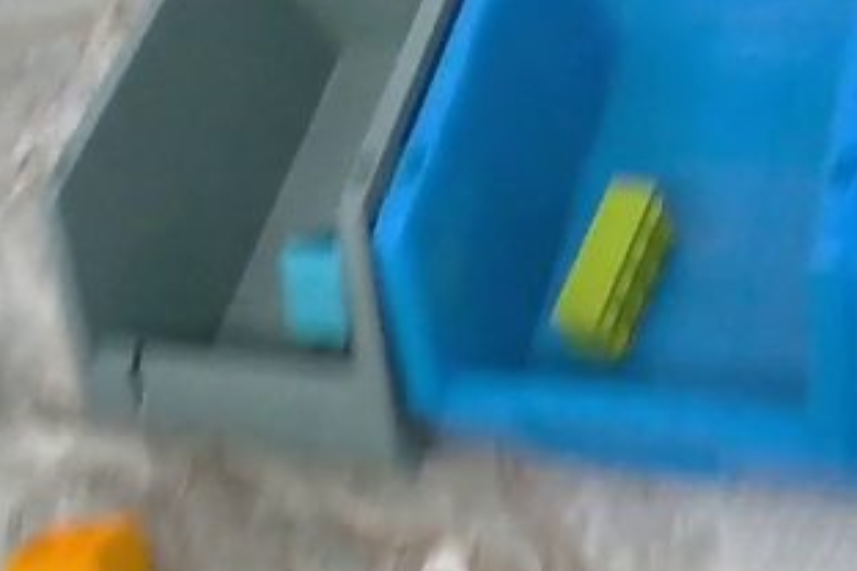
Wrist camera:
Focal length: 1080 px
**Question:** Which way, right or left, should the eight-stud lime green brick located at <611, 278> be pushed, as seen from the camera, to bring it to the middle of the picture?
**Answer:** left

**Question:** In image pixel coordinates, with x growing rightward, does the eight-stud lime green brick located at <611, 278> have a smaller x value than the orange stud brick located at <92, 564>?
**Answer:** no

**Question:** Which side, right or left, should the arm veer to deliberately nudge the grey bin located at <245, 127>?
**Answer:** left

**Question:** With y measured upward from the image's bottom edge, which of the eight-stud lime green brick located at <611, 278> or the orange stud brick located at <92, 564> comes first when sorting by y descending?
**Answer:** the eight-stud lime green brick

